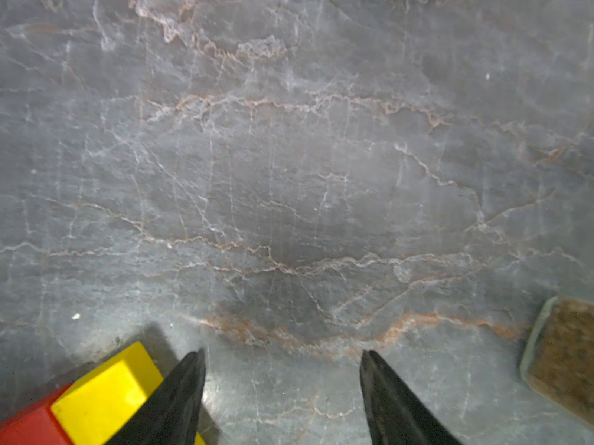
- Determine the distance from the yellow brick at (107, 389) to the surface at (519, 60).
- roughly 230 mm
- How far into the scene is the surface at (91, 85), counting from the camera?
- roughly 98 mm
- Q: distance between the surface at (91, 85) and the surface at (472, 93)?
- roughly 173 mm
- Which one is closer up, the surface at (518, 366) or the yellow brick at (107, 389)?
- the yellow brick at (107, 389)
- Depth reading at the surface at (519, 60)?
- roughly 132 mm
